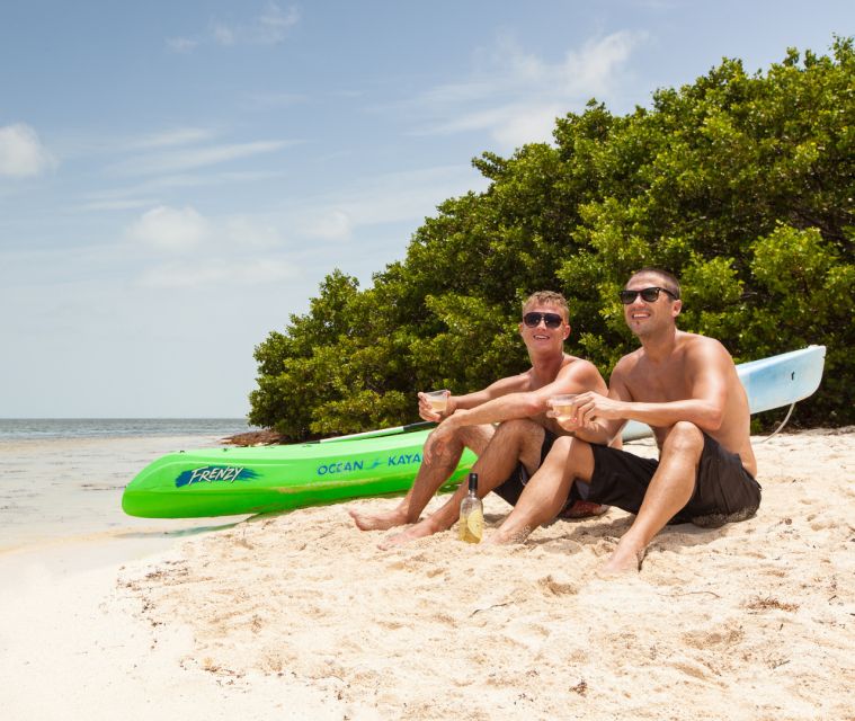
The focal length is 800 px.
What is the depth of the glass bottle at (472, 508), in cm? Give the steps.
Edge pixels: (473, 472), (470, 543)
True size ≈ 33.7 cm
Apparent size = √((473 − 470)² + (543 − 472)²) = 71 px
Distance from the camera = focal length × true size / apparent size = 800 × 33.7 / 71 = 379.7 cm
